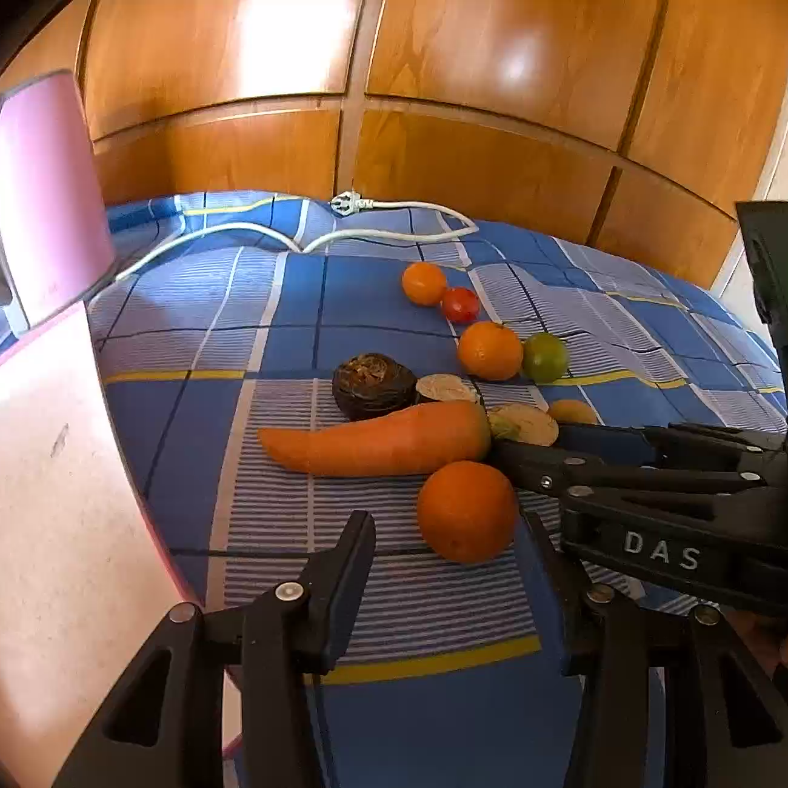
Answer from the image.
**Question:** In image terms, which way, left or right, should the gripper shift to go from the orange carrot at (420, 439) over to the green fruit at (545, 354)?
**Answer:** right

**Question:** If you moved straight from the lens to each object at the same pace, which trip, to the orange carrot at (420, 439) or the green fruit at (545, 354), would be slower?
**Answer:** the green fruit

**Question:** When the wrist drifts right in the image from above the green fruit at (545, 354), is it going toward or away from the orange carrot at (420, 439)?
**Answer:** away from

